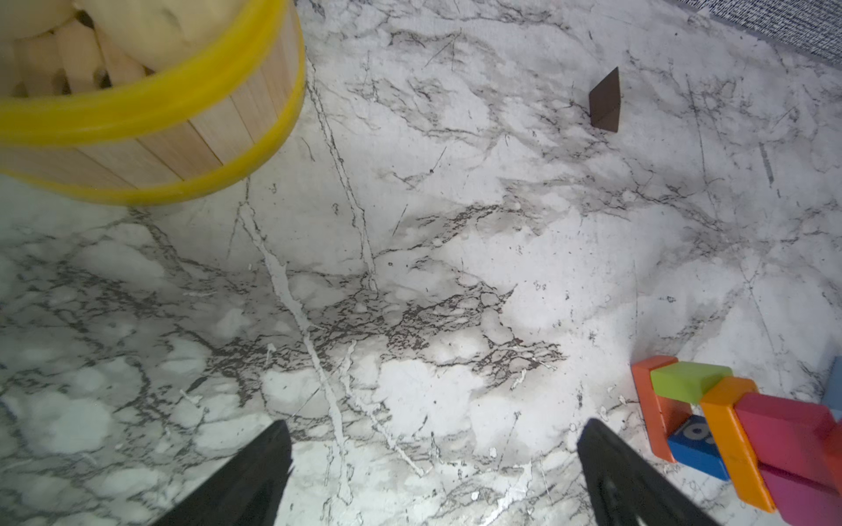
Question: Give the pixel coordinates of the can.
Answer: no can visible

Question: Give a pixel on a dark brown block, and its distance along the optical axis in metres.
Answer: 605,104, 0.23 meters

